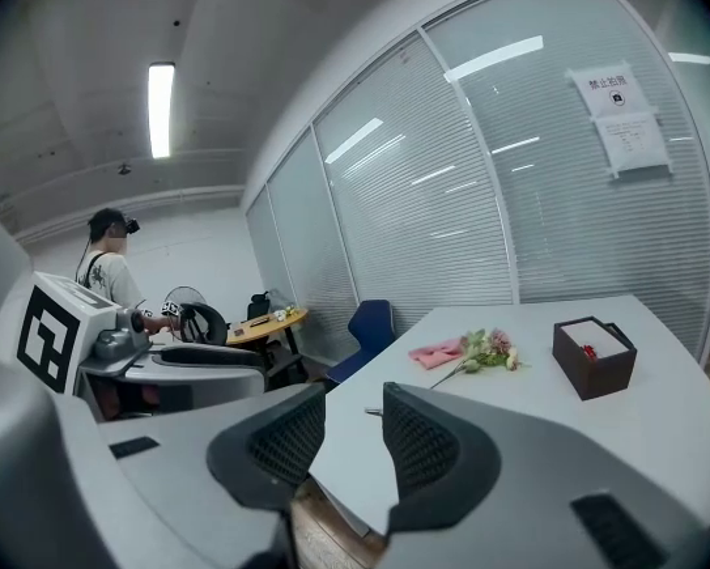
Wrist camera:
depth to the surface at (392, 229):
119.9 cm
the surface at (253, 202) distance from viewpoint:
264.9 cm
distance the surface at (392, 229) to the surface at (455, 415):
121.5 cm
the surface at (283, 362) distance from viewpoint:
111.0 cm
dist the surface at (283, 362) to the surface at (345, 325):
80.0 cm
closer to viewer the surface at (259, 327) vs the surface at (455, 415):
the surface at (455, 415)
the surface at (420, 238) depth estimate:
108.9 cm
the surface at (345, 325) z distance from camera:
182.2 cm
